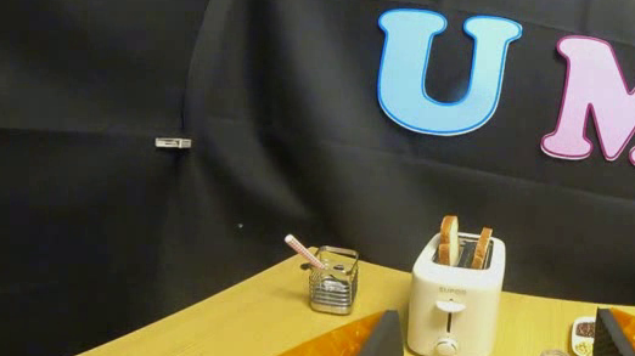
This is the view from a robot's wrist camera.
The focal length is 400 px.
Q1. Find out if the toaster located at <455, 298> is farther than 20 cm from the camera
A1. yes

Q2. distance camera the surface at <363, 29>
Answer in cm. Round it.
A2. 84

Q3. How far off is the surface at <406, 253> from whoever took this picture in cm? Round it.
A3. 85

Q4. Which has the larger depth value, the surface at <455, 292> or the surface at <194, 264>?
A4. surface at <194, 264>

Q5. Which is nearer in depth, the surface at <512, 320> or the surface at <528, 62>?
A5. surface at <512, 320>

